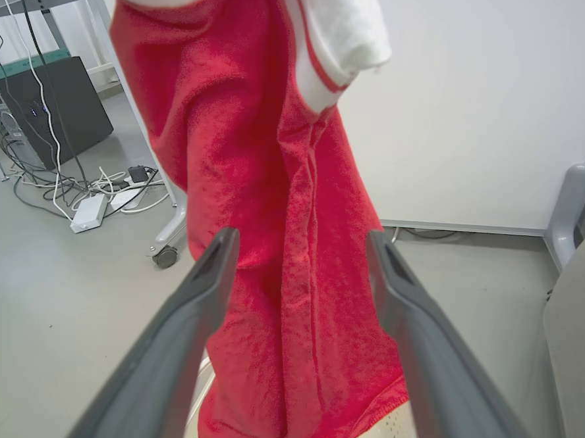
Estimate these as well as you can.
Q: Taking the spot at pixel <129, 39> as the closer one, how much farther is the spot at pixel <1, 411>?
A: Depth-wise, the spot at pixel <1, 411> exceeds the spot at pixel <129, 39> by 53.2cm.
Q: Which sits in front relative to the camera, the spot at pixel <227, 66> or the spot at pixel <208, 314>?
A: Between the spot at pixel <208, 314> and the spot at pixel <227, 66>, the nearer to the camera turns out to be the spot at pixel <208, 314>.
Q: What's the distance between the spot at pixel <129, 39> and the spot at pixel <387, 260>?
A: distance from the spot at pixel <129, 39> to the spot at pixel <387, 260> is roughly 11.1cm
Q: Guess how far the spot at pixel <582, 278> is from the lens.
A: The spot at pixel <582, 278> is at a depth of 38.3cm.
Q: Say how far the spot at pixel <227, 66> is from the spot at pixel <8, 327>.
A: In the real scene, the spot at pixel <227, 66> and the spot at pixel <8, 327> are separated by 108.4cm, point to point.
